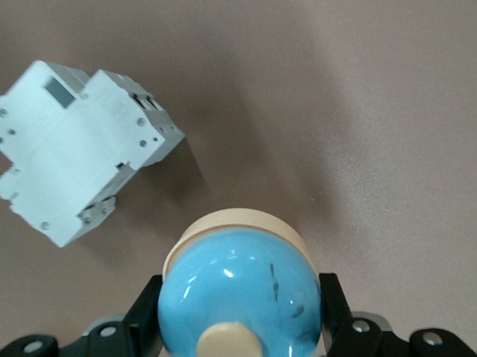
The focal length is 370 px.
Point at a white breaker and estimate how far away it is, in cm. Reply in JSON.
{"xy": [76, 150], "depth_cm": 16.7}
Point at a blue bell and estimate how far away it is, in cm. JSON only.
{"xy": [240, 300], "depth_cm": 11.5}
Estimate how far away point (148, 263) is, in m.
0.206
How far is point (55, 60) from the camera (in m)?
0.198
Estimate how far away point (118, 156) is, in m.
0.166
